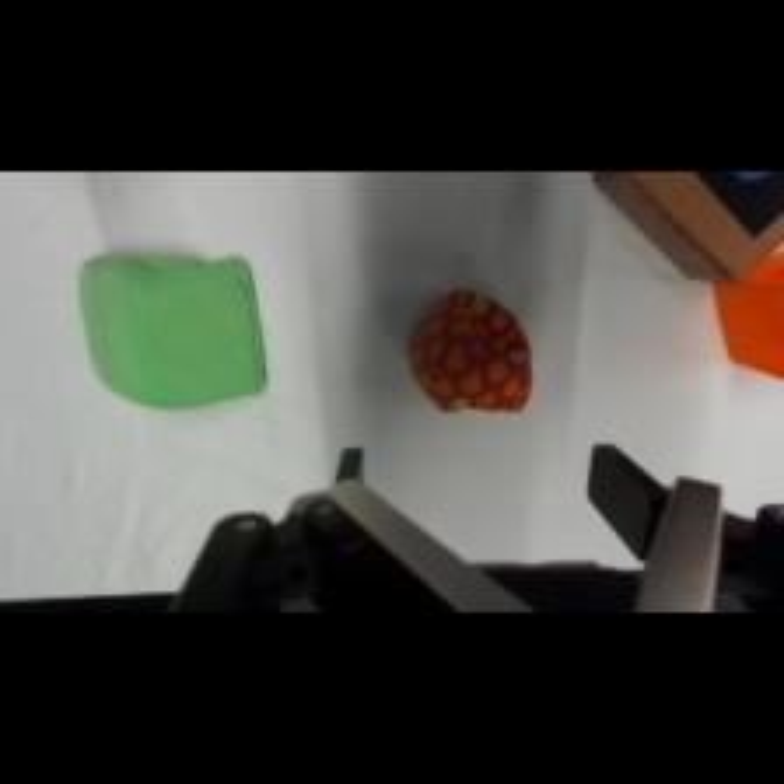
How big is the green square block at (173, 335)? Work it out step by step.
Real size ≈ 8.2 cm
Opposite edges: (173, 260), (173, 407)
Apparent size = 407 - 260 = 147 px
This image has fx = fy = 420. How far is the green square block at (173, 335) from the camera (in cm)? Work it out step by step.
Depth = focal length · real size / apparent size = 420 · 8.2 / 147 = 23.4 cm
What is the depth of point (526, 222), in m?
0.246
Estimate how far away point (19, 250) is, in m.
0.253
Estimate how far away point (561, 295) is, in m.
0.259
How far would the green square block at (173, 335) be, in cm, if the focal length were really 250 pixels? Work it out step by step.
Depth = focal length · real size / apparent size = 250 · 8.2 / 147 = 13.9 cm
